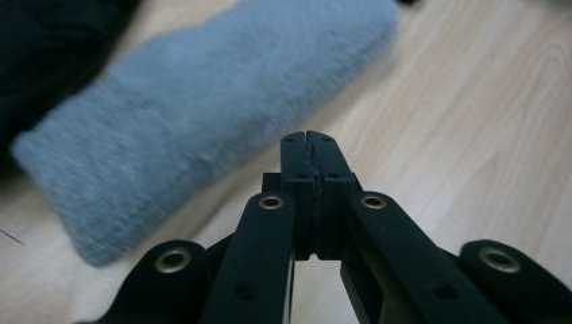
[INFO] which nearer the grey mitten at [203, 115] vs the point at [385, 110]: The grey mitten at [203, 115].
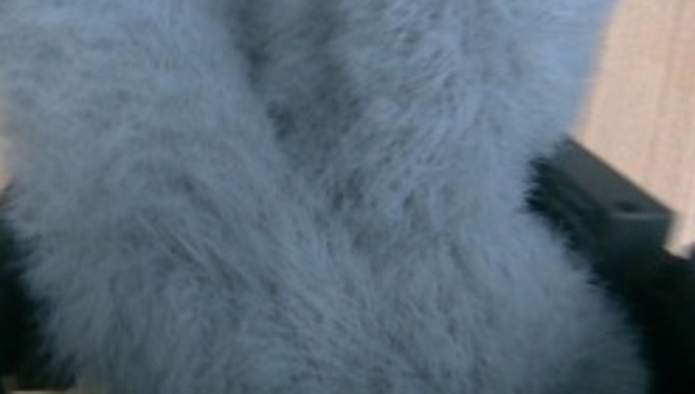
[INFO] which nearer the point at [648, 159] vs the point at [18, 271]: The point at [18, 271].
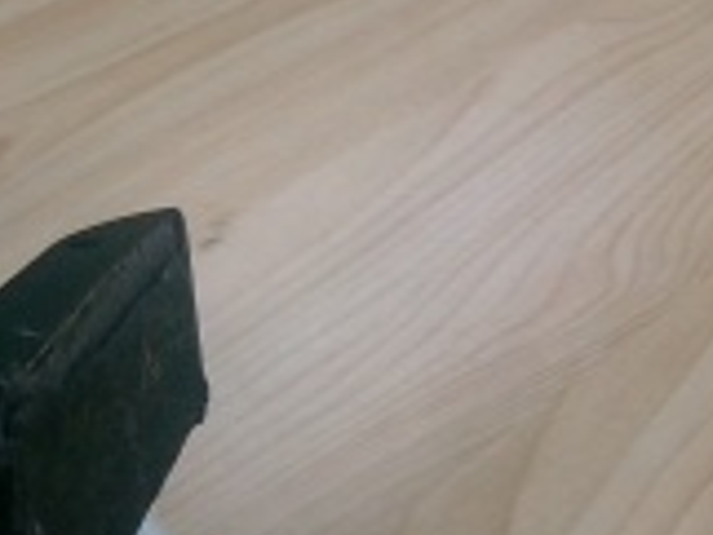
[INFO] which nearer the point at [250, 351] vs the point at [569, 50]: The point at [250, 351].
